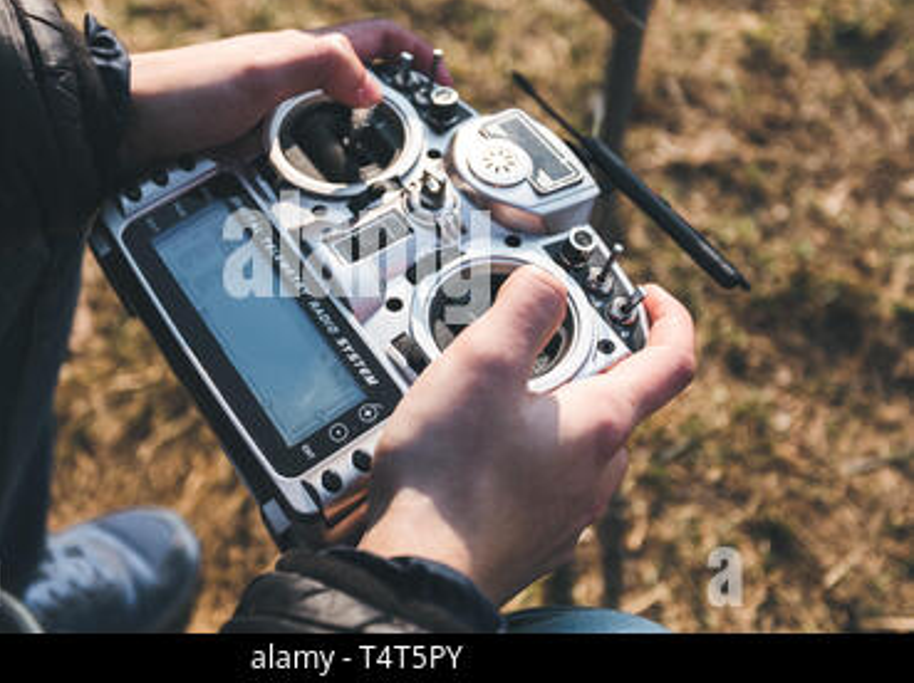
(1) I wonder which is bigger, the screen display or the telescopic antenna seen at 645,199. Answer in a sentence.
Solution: In the comparison of the screen display and the telescopic antenna seen at 645,199, the larger is the telescopic antenna.
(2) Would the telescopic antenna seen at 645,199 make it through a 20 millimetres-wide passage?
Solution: Yes.
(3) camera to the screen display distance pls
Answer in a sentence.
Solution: The screen display sits 589 millimetres from the camera.
